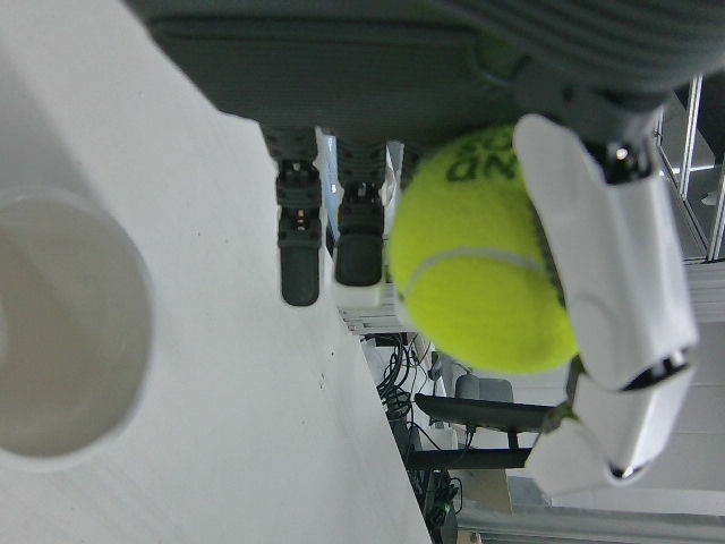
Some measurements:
Determine the distance from the ball located at 483,266 to the spot at pixel 465,362. Answer: Looks like 26 millimetres.
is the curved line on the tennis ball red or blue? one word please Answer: white
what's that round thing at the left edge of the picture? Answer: it's a white cup or bowl sitting on the white surface.
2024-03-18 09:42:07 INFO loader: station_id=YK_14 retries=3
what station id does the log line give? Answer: it's YK_14
How far into the scene is the ball located at 483,266, counting from the camera? Answer: Roughly 102 millimetres from the viewpoint.
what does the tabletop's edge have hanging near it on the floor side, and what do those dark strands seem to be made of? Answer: cables, probably plastic-coated wire
